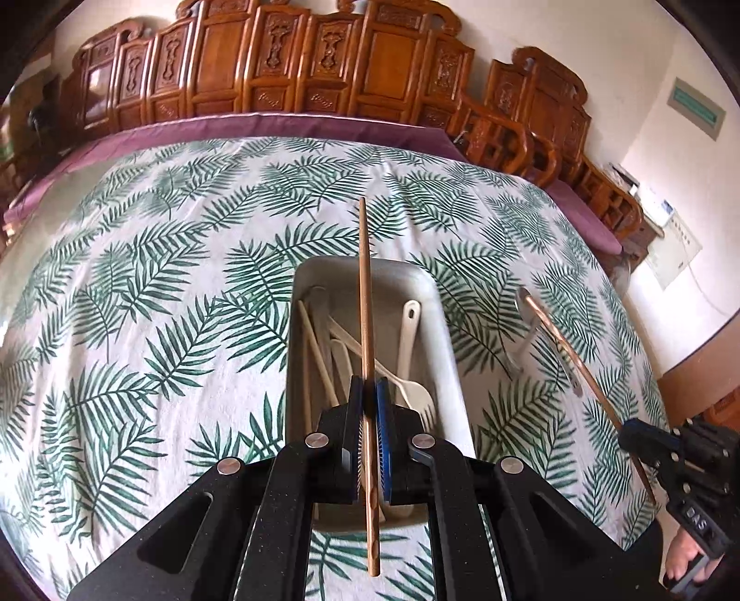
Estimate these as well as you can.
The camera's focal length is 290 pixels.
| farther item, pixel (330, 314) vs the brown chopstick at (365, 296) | Pixel (330, 314). |
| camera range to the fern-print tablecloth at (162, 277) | 9.9 inches. |
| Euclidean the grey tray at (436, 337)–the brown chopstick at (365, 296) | 4.2 inches. |
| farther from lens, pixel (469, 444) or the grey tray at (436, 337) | The grey tray at (436, 337). |
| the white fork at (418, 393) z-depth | 8.5 inches. |
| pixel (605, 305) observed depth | 16.0 inches. |
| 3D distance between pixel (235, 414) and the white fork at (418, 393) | 5.8 inches. |
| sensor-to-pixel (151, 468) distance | 6.0 inches. |
